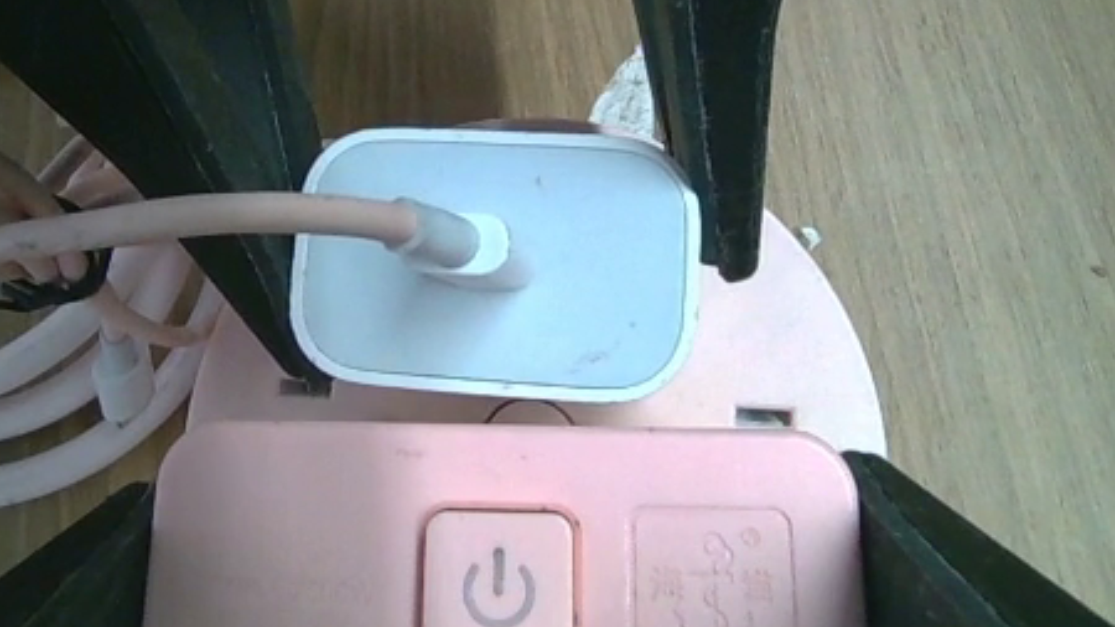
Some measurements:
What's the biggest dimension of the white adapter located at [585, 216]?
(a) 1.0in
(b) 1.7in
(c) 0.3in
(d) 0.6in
(b)
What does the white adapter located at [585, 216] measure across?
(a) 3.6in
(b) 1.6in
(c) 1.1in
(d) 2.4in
(c)
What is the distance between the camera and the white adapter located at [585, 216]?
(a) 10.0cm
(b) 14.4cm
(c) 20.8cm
(a)
